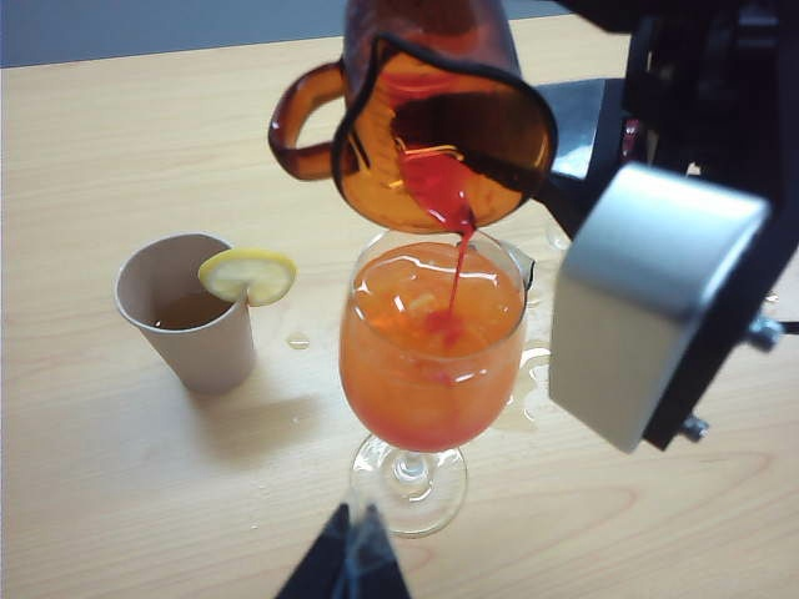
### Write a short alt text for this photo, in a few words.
Robot pouring red liquid into an orange drink

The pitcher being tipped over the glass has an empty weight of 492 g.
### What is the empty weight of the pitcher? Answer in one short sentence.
The pitcher weighs 492 g when empty.

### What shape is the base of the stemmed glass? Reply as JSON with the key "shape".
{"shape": "round"}

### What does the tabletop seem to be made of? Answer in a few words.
Light wood or wood laminate

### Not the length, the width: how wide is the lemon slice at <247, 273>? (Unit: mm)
about 53 mm

